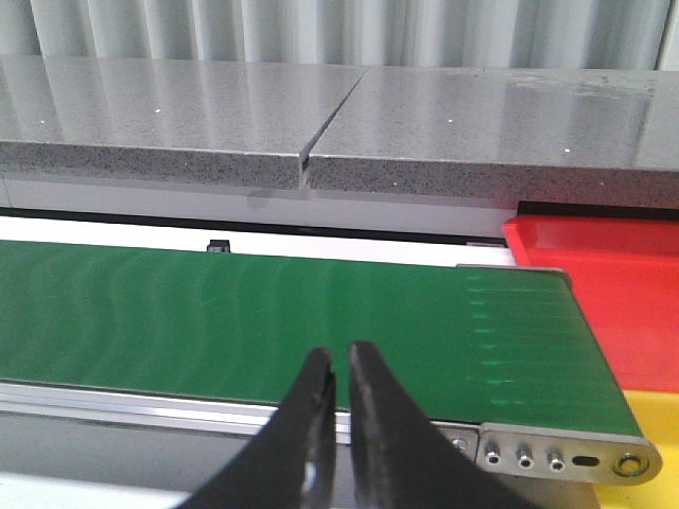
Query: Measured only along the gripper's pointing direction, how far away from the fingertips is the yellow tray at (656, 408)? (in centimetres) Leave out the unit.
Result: 16.8
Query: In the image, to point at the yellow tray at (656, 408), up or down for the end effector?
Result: down
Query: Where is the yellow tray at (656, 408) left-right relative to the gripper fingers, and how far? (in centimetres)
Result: 19.0 right
